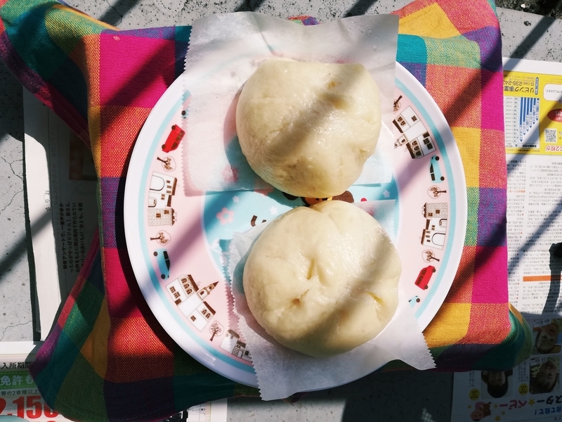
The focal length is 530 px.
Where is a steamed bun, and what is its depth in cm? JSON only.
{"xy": [323, 278], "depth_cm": 32.9}
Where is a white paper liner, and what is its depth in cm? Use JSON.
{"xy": [243, 56], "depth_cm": 34.7}
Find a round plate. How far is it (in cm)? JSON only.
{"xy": [211, 221], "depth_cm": 35.2}
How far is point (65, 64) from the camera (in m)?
0.364
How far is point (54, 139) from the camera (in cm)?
41.9
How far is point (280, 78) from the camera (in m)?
0.329
